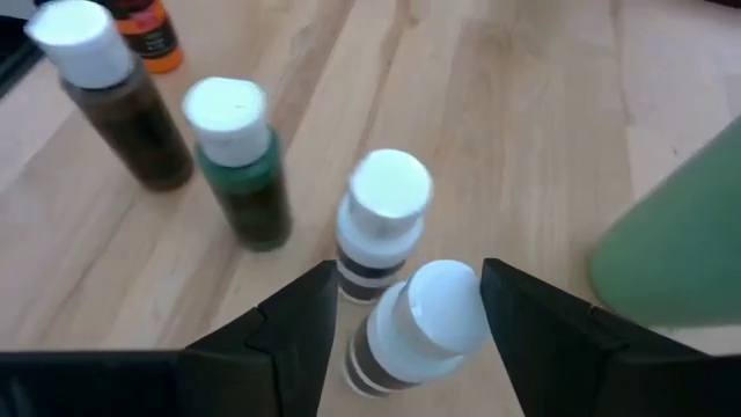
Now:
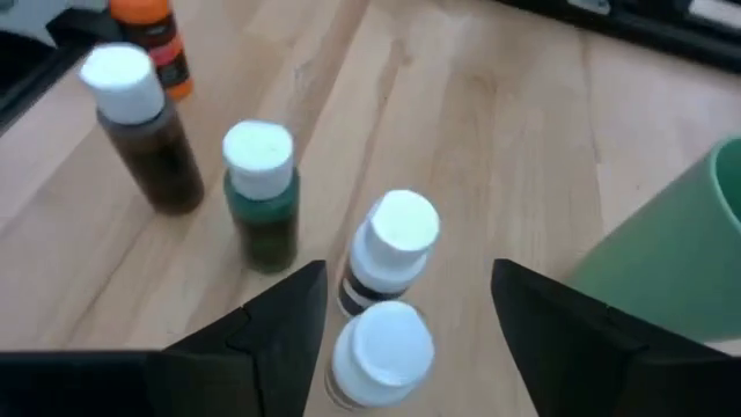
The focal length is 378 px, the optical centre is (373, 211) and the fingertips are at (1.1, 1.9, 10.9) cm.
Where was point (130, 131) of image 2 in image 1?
[97, 96]
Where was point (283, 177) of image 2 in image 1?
[256, 140]
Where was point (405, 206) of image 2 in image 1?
[392, 168]
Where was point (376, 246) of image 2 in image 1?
[359, 213]
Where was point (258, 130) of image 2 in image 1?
[223, 85]
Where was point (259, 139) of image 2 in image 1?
[224, 96]
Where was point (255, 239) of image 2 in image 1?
[237, 211]
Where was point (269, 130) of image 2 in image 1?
[235, 85]
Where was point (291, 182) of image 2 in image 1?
[269, 146]
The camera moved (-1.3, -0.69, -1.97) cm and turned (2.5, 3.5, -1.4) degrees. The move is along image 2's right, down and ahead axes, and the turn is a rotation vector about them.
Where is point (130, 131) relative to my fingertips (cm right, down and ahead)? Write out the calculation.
Same point in image 1: (97, 96)
Lens distortion: small
With the camera's turn undone = (97, 96) rotated by (-2.5, -3.5, 1.4) degrees = (67, 102)
Disparity in x = 67 - 130 = -63 px
Pixels from centre = 67 - 373 = -306 px
Depth = (focal length * move right - pixels from centre * move ahead) / disparity = (378 * (-1.3) - (-306) * (-1.97)) / (-63) = (-491.4 - 602.82) / (-63) = -1094.22 / (-63) = 17.4 cm
Right of the camera ~ -11.4 cm
Down from the camera ~ -3.7 cm
From the fingertips = (right, down, depth) - fingertips = (-11.4, -3.7, 17.4) - (1.1, 1.9, 10.9) = (-12.5, -5.6, 6.5) cm
Would the fingertips close on that exact spot? no
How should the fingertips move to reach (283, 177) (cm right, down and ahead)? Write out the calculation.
Same point in image 1: (256, 140)
Lens distortion: small
With the camera's turn undone = (256, 140) rotated by (-2.5, -3.5, 1.4) degrees = (233, 152)
Disparity in x = 233 - 283 = -50 px
Pixels from centre = 233 - 373 = -140 px
Depth = (focal length * move right - pixels from centre * move ahead) / disparity = (378 * (-1.3) - (-140) * (-1.97)) / (-50) = (-491.4 - 275.8) / (-50) = -767.2 / (-50) = 15.3 cm
Right of the camera = (x - centre x) * depth / focal length = (283 - 373) * 15.3 / 378 = -3.6 cm
Down from the camera = (y - centre y) * depth / focal length = (177 - 211) * 15.3 / 378 = -1.4 cm
From the fingertips = (right, down, depth) - fingertips = (-3.6, -1.4, 15.3) - (1.1, 1.9, 10.9) = (-4.7, -3.3, 4.4) cm
Would the fingertips close on that exact spot? no
